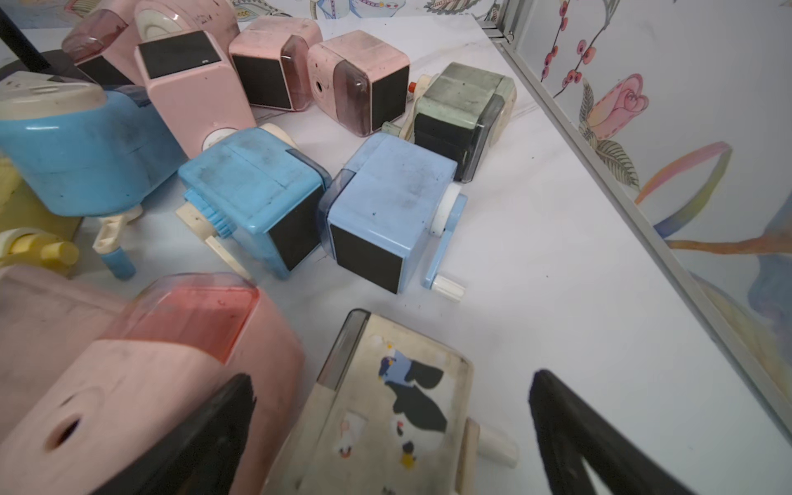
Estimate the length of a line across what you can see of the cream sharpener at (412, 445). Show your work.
True size ≈ 7.9 cm
Edges: (308, 399), (472, 472)
Size in pixels = √((472 - 308)² + (472 - 399)²) = 180 px
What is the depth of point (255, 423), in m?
0.111
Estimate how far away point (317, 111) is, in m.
0.283
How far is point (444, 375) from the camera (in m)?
0.115
